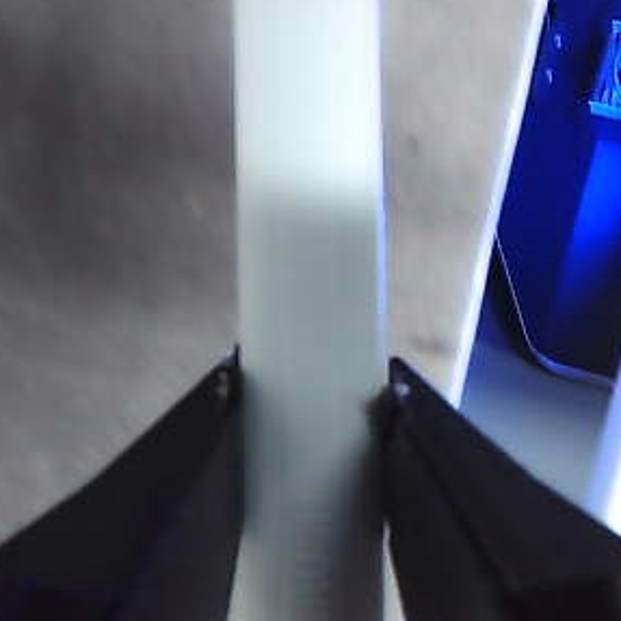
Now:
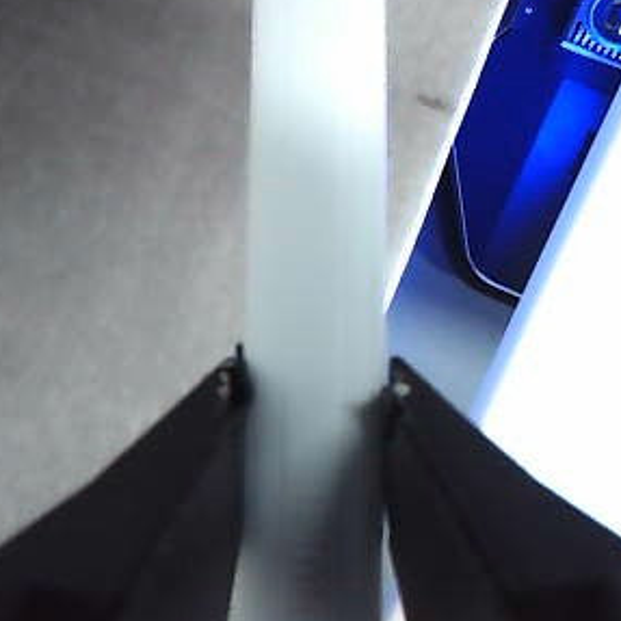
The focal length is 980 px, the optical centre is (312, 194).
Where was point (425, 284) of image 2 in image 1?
[491, 370]
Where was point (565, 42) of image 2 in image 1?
[594, 103]
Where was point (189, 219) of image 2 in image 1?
hidden
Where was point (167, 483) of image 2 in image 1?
on the gripper
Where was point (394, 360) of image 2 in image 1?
on the gripper
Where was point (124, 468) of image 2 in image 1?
on the gripper
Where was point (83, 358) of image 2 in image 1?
out of view
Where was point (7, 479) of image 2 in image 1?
out of view
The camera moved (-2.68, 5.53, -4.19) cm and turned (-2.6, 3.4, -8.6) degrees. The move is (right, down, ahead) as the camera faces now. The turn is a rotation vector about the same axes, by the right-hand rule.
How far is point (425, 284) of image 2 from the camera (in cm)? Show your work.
Same point in image 1: (491, 370)
Lens distortion: small
Without the rotation = (491, 370) rotated by (2.6, -3.4, 8.6) degrees = (406, 343)
Disparity in y = 343 - 284 = 59 px
Pixels from centre = 343 - 194 = 149 px
Depth = (focal length * move down - pixels from centre * move ahead) / disparity = (980 * 5.53 - 149 * (-4.19)) / 59 = (5419.4 - (-624.31)) / 59 = 6043.71 / 59 = 102.4 cm
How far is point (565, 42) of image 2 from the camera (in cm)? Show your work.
Same point in image 1: (594, 103)
Lens distortion: small
Without the rotation = (594, 103) rotated by (2.6, -3.4, 8.6) degrees = (547, 98)
Disparity in y = 98 - 42 = 56 px
Pixels from centre = 98 - 194 = -96 px
Depth = (focal length * move down - pixels from centre * move ahead) / disparity = (980 * 5.53 - (-96) * (-4.19)) / 56 = (5419.4 - 402.24) / 56 = 5017.16 / 56 = 89.6 cm
